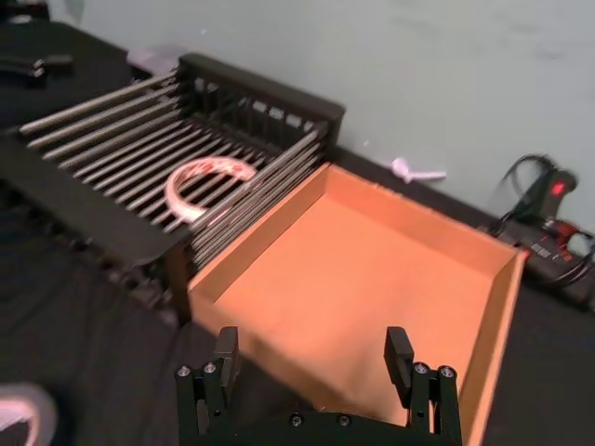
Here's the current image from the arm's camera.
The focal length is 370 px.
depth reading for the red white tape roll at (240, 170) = 385 millimeters
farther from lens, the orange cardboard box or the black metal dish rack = The black metal dish rack
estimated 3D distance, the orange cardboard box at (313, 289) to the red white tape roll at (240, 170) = 155 millimeters
